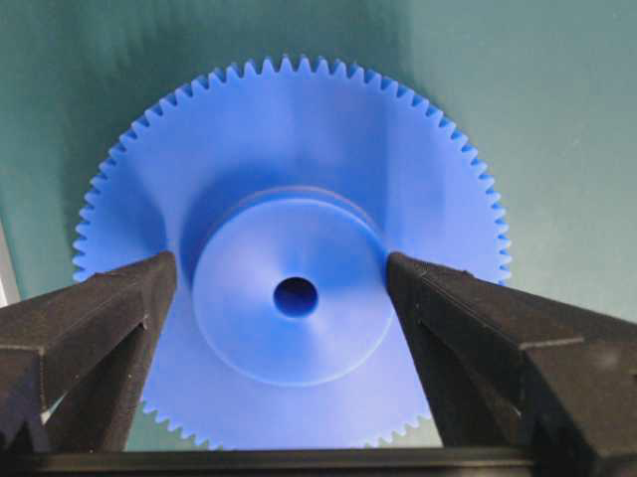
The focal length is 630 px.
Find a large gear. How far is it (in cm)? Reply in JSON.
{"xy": [282, 178], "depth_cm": 16.6}
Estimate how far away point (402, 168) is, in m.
0.17
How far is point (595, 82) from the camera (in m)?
0.17
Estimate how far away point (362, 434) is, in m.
0.19
